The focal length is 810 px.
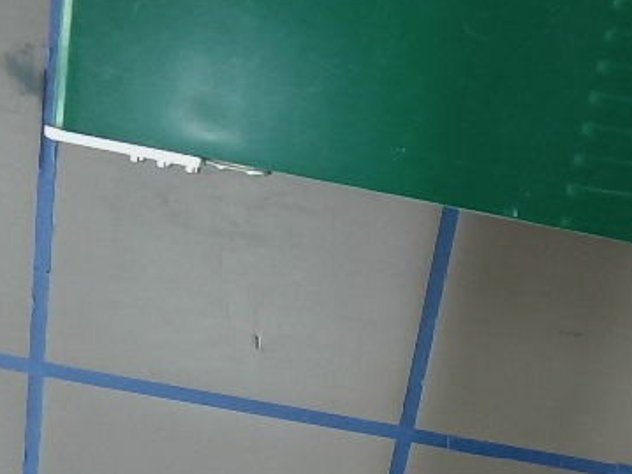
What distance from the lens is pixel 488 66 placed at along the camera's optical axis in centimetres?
39.4

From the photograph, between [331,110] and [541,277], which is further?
[541,277]

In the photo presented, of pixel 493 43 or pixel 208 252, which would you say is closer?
pixel 493 43

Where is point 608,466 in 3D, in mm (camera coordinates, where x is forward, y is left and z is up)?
(499, -187, -146)

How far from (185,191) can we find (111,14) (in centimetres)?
11.9

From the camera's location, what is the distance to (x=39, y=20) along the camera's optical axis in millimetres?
488

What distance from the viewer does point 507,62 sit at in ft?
1.29

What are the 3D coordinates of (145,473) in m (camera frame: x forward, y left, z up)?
(0.540, 0.113, -0.156)

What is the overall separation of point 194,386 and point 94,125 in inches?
7.25

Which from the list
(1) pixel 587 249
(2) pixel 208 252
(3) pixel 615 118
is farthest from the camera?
(2) pixel 208 252

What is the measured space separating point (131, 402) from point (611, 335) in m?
0.31

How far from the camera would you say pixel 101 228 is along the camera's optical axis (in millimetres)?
509

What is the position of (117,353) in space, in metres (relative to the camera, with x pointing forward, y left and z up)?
(0.525, 0.126, -0.074)

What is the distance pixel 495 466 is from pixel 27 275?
318 millimetres

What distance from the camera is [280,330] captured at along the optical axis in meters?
0.51

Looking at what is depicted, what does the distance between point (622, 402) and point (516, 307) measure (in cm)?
9.2

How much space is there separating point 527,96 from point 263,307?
0.684 feet

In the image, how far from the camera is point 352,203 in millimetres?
486

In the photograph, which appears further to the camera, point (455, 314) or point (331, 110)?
point (455, 314)

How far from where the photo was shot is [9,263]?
0.52m

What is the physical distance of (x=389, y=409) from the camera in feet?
1.67

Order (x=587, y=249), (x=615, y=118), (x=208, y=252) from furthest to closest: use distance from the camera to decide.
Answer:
(x=208, y=252)
(x=587, y=249)
(x=615, y=118)

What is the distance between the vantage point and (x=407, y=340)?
499 millimetres
